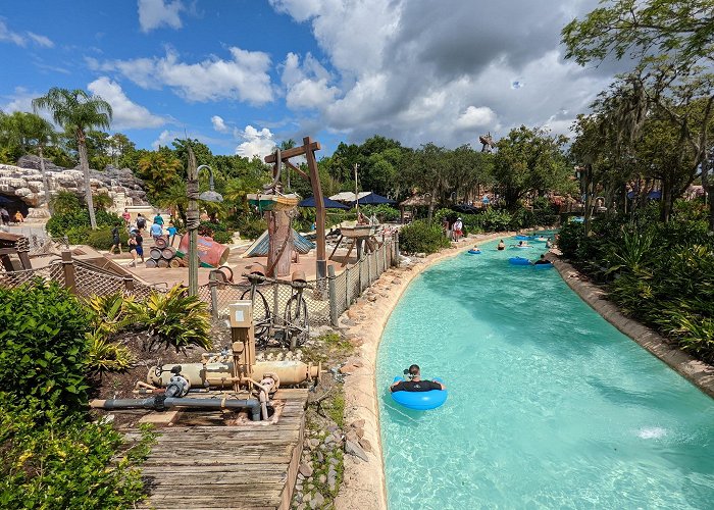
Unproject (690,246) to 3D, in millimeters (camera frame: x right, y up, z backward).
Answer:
(10486, 273, -10992)

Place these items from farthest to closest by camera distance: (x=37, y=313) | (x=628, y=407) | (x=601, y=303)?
(x=601, y=303) → (x=628, y=407) → (x=37, y=313)

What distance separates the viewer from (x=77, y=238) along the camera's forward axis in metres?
20.4

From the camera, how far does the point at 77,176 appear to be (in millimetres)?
35281

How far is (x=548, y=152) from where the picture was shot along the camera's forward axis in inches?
1298

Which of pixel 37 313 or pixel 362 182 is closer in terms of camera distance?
pixel 37 313

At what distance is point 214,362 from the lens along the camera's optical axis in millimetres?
5359

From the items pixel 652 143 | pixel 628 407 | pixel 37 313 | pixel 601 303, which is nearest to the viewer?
pixel 37 313

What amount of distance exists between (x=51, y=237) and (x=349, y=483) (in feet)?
79.5

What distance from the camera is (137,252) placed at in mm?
15875

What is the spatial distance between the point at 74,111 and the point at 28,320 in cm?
2666

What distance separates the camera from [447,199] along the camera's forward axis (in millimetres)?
38656

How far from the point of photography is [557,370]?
8344 mm

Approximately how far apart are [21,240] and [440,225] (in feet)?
67.3

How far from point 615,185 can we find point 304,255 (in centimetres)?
1893

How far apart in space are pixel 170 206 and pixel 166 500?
93.4 feet

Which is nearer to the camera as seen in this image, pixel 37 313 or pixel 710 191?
pixel 37 313

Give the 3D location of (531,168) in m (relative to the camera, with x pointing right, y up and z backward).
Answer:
(16.85, 8.30, -33.62)

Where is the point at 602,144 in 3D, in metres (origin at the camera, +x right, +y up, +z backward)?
(12.33, 5.56, -17.55)

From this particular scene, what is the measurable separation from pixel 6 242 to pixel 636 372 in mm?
15901

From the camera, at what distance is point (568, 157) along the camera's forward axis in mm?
23969

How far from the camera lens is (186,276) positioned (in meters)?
12.5

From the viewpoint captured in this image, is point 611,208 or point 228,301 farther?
point 611,208
